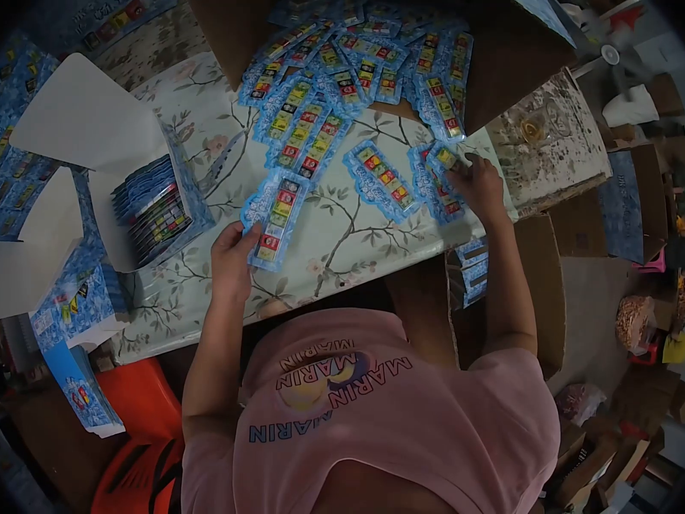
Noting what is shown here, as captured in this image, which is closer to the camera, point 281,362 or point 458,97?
point 281,362

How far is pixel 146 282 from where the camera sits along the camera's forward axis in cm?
38.5

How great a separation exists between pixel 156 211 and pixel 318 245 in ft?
0.912

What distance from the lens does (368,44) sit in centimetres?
36.6

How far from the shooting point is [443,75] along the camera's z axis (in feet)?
1.284

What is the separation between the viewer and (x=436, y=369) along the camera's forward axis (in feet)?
0.772

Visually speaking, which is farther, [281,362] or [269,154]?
[269,154]

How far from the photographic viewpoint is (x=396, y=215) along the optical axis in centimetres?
42.9

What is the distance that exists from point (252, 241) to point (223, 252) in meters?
0.046

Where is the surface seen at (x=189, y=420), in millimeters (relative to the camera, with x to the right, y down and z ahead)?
(-217, 228, 271)

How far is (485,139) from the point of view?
446 millimetres

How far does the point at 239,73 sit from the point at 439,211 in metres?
0.446

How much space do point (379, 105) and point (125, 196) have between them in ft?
1.520

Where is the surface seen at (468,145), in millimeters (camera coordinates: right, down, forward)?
(245, -219, 440)

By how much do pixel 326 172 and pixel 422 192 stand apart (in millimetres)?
168

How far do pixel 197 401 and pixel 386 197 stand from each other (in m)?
0.429

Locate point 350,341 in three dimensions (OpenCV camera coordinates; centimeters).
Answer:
(1.0, 11.5, 34.7)

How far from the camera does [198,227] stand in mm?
344

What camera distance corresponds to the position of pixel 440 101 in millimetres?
399

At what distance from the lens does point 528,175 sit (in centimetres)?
46.1
